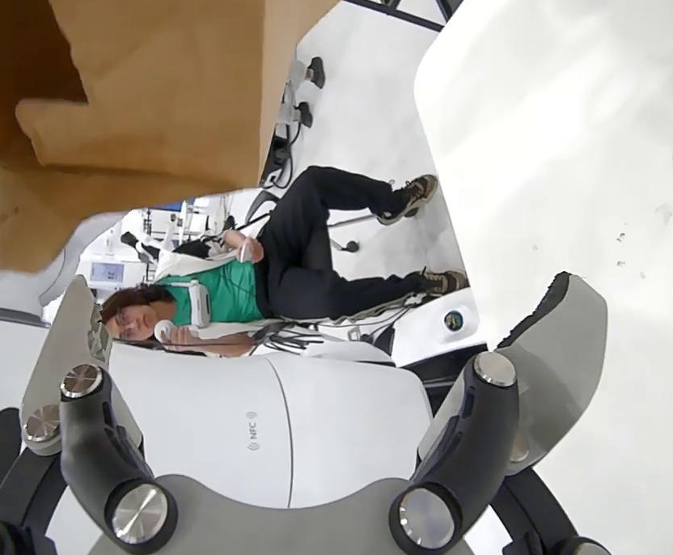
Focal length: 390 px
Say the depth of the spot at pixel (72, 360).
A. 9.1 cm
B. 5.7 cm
A
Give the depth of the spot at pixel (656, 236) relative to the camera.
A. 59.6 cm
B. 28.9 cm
B
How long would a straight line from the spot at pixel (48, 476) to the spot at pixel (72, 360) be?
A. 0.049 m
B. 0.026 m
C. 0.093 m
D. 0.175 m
B
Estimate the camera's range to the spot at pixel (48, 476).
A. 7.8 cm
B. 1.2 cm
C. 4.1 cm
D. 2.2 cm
A
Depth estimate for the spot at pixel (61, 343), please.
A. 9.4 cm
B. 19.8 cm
A
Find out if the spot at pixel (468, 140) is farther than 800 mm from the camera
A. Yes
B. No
B
